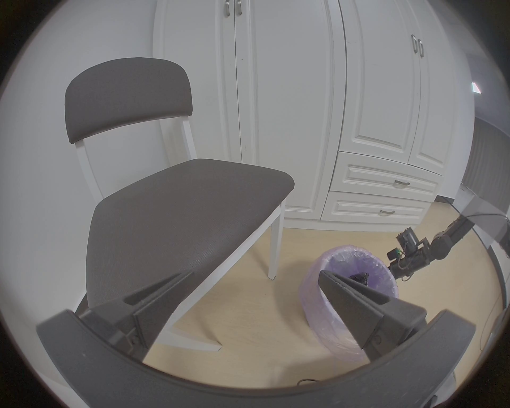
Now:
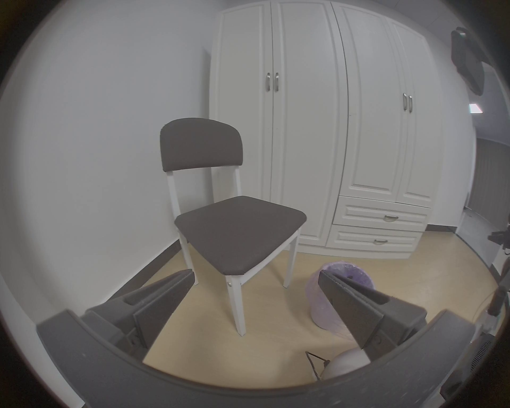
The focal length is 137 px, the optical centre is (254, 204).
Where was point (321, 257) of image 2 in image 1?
[315, 233]
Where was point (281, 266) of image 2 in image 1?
[264, 249]
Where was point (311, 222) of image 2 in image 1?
[302, 189]
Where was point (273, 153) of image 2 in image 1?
[240, 94]
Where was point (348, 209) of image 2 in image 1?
[350, 171]
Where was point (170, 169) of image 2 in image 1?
[79, 137]
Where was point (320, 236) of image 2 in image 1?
[313, 206]
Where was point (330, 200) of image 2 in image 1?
[326, 158]
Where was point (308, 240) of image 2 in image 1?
[298, 213]
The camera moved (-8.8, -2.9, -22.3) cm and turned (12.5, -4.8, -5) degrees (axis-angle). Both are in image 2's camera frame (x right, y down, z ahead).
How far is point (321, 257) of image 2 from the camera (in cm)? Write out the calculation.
In image 1: (315, 233)
Lens distortion: too large to triangulate
Estimated depth: about 86.4 cm
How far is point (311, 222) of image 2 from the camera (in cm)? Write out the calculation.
In image 1: (302, 189)
Lens distortion: small
Without the rotation = (302, 189) rotated by (-12.5, 4.8, 5) degrees = (315, 224)
Parallax in x = 315 - 311 = 4 px, too small to triangulate
Estimated depth: about 81.5 cm
